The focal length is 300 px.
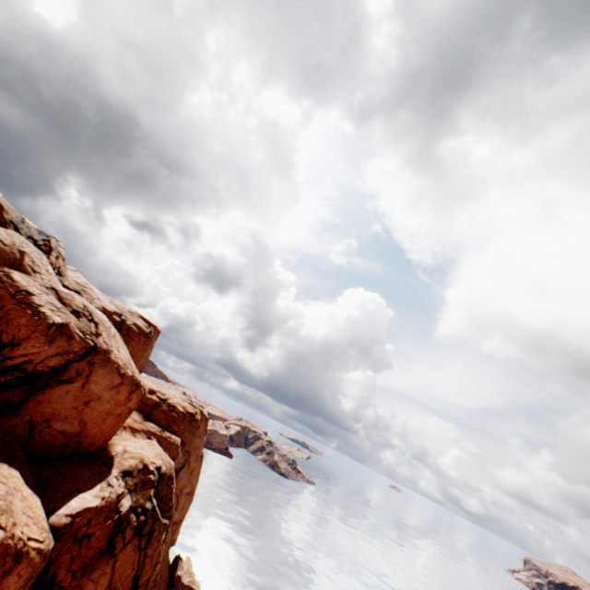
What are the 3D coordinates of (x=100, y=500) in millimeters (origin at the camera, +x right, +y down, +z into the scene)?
(-14760, 15601, 22438)

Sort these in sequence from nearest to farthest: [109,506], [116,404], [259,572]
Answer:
[109,506] → [116,404] → [259,572]

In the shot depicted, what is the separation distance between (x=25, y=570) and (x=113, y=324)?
2312cm

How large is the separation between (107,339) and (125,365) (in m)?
3.24

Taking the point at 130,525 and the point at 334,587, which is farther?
the point at 334,587

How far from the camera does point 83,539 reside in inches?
834

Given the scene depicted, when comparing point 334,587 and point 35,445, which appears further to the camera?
point 334,587

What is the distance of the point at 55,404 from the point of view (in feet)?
83.5

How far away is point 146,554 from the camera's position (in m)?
26.2

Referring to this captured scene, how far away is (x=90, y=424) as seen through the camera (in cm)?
2742

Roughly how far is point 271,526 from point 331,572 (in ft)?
53.3

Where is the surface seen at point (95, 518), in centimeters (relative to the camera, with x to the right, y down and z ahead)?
(-1479, 1657, 2186)

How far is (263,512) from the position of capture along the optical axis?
78125mm

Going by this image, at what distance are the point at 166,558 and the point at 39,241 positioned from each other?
4053 centimetres

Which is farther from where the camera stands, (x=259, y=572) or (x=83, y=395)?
(x=259, y=572)

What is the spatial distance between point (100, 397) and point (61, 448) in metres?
4.75

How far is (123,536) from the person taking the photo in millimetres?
23750

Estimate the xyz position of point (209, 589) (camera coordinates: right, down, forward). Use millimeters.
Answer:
(-11924, 41186, 41250)

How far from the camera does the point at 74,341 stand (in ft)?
83.7

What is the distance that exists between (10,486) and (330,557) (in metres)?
78.1

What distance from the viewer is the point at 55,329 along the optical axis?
80.3ft

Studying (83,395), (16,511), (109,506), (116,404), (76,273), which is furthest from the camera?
(76,273)

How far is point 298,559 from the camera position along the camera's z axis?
62.0 meters
